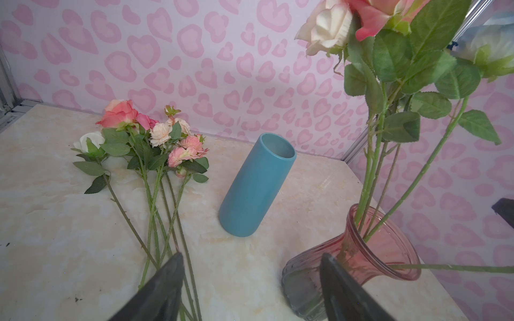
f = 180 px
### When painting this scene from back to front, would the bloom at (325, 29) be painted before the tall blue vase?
no

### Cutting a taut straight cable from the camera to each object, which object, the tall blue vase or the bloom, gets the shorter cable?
the bloom

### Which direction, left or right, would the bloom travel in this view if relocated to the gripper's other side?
left

